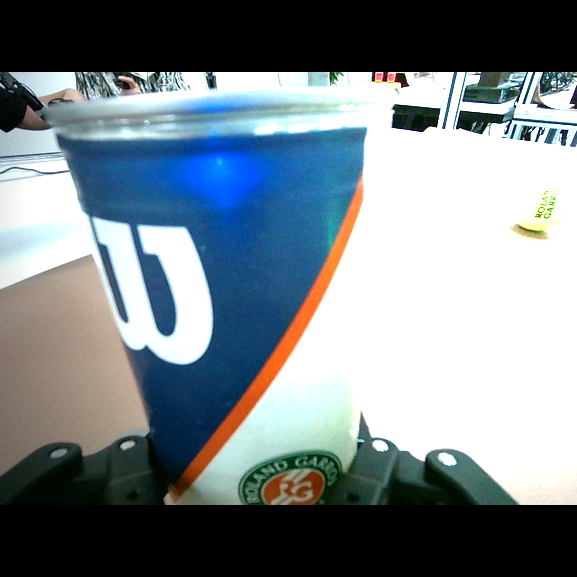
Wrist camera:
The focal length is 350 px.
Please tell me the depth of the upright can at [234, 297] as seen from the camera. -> 0.068 meters
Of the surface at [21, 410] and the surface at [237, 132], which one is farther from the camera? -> the surface at [21, 410]
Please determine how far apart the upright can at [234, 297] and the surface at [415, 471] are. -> 0.083 meters
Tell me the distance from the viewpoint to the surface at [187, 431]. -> 0.087 meters
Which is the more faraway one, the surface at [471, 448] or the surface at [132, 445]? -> the surface at [471, 448]
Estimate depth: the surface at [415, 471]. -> 0.107 meters
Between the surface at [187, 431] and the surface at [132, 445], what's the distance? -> 0.040 meters
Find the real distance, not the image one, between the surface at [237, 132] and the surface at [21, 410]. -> 0.304 meters
